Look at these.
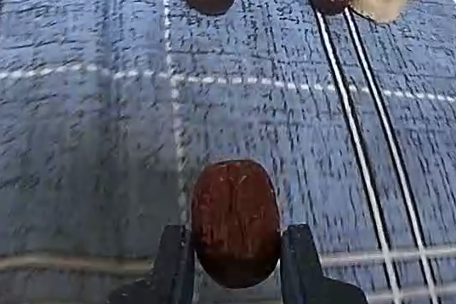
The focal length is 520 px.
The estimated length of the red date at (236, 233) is 1.2 in.
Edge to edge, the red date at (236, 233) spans 0.8 in.
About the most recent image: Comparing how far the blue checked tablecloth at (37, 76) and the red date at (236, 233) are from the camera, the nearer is the red date.
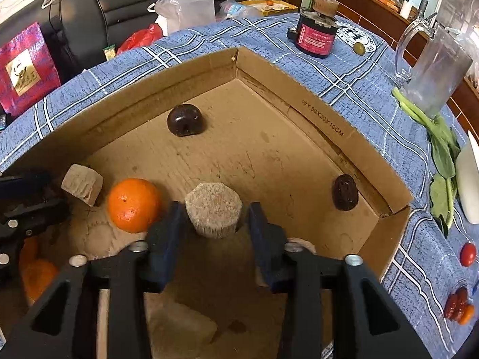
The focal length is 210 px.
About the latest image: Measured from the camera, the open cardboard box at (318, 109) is 5.6 in away.
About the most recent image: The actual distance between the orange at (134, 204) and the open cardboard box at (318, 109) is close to 5.6 in.
